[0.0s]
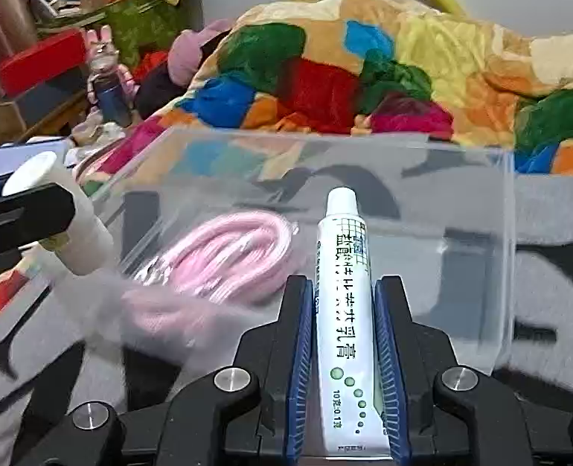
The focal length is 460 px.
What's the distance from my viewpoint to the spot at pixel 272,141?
Around 12.7 inches.
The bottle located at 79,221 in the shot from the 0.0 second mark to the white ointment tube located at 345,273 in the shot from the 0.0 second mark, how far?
Around 4.2 inches.
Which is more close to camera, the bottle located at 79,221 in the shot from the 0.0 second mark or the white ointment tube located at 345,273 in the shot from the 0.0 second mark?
The white ointment tube.
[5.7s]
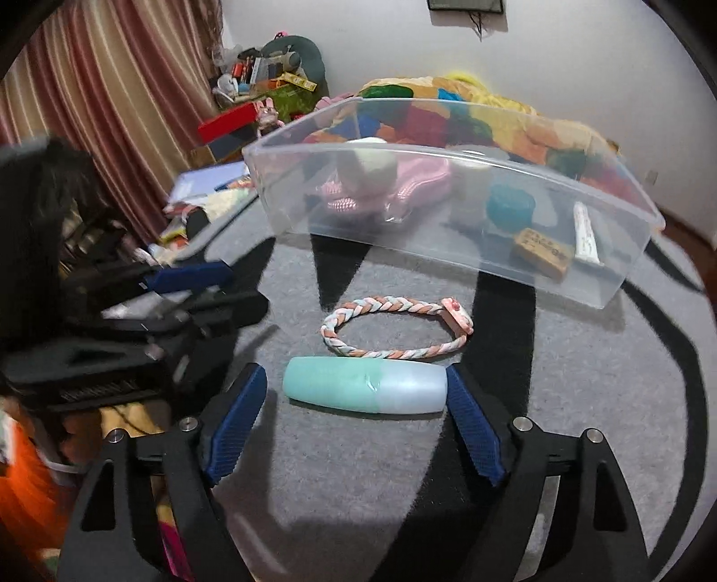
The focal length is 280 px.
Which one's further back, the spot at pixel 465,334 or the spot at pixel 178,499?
The spot at pixel 465,334.
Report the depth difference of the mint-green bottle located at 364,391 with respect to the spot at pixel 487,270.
Around -1.7 inches.
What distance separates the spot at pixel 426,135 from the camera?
Around 9.3 inches.
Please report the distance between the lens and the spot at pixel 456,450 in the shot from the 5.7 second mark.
Around 3.7 inches.
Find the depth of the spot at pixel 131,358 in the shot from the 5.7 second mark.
Around 2.8 inches.
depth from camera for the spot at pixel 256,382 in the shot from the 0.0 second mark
Around 3.1 inches.
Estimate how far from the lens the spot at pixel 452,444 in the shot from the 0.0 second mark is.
Around 2.6 inches.
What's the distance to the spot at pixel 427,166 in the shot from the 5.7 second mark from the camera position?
Around 4.7 inches.
